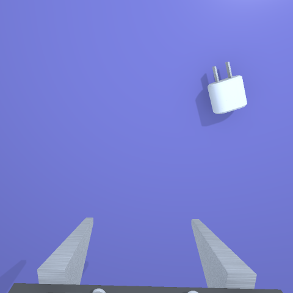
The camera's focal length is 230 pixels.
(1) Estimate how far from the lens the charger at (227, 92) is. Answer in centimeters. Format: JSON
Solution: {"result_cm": 22.1}
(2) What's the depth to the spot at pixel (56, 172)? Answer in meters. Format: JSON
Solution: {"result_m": 0.257}
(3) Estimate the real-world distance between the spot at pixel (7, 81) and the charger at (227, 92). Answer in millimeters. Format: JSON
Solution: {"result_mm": 221}
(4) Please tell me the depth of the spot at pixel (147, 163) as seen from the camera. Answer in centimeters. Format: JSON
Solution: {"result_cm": 25.9}
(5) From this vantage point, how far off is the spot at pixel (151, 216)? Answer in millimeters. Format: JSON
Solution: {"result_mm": 278}
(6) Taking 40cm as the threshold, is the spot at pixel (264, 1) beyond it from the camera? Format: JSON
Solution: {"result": false}
